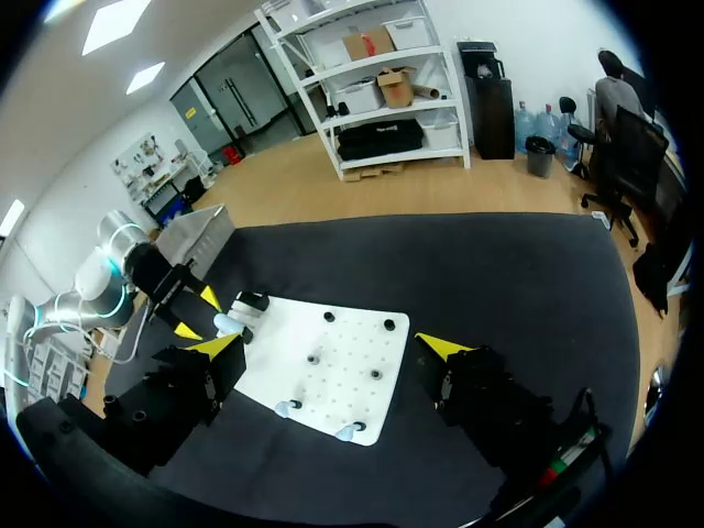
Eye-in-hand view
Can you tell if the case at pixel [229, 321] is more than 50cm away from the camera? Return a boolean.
false
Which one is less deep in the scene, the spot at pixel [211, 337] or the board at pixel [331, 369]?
the board at pixel [331, 369]
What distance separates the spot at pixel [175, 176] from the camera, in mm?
approx. 3641mm
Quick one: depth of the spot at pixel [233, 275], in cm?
approx. 45.4cm
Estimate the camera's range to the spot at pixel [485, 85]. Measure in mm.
approx. 1082mm
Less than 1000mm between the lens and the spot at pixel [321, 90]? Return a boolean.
false
